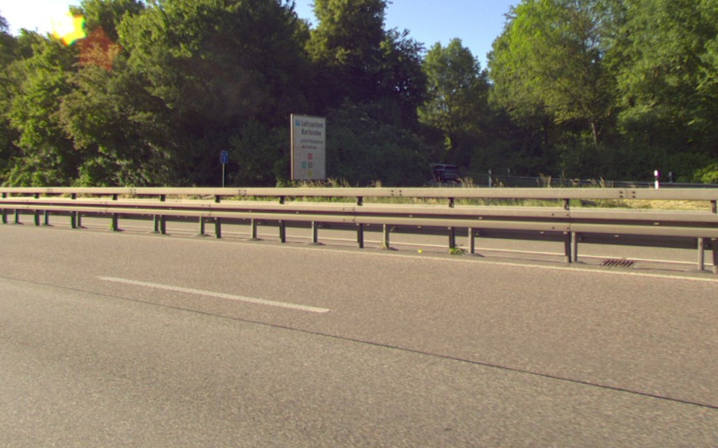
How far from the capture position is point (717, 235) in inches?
328

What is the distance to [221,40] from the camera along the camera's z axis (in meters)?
37.6

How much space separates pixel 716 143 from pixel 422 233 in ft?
113

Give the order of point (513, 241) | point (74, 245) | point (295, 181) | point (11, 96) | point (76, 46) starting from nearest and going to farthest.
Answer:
point (513, 241) < point (74, 245) < point (295, 181) < point (76, 46) < point (11, 96)

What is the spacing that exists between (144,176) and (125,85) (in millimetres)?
5899

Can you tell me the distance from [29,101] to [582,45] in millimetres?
42687

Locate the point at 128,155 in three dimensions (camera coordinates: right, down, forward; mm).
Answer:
(-14590, -4260, 41289)

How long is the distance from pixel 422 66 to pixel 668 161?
638 inches

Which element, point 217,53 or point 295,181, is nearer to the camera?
point 295,181

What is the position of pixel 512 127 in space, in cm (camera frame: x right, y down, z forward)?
(1449, -879, 6058)

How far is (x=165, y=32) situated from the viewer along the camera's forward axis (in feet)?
128

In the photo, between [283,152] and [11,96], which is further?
[11,96]

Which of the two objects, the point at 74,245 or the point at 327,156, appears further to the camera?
the point at 327,156

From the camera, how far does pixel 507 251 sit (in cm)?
1423

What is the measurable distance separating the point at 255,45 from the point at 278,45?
158 cm

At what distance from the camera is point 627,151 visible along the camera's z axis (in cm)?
4177

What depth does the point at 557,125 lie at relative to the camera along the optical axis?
5395cm

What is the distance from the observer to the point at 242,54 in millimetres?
39383

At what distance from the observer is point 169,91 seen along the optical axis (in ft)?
124

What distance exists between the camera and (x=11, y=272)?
1038 centimetres

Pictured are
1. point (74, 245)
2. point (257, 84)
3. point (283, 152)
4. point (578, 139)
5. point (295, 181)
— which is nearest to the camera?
point (74, 245)

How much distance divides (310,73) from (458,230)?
31.2 m

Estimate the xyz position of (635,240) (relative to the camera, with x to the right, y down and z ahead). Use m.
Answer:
(4.63, 0.26, 10.96)
